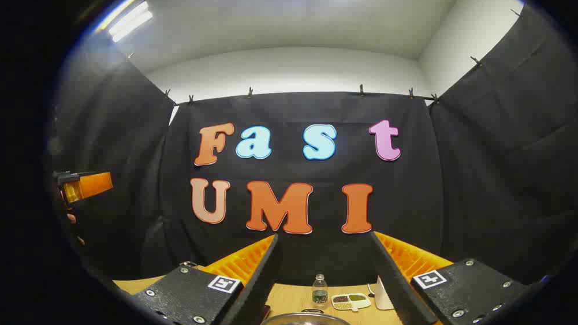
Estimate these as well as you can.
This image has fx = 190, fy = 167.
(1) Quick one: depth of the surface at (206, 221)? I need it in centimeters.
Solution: about 89.3 cm
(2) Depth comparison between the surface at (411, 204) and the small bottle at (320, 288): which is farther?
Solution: the surface at (411, 204)
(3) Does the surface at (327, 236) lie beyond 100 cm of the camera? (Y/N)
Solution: N
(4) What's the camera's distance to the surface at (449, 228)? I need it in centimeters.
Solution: about 59.3 cm
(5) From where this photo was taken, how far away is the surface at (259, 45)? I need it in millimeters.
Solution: about 2036 mm
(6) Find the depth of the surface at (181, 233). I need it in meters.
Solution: about 0.881 m
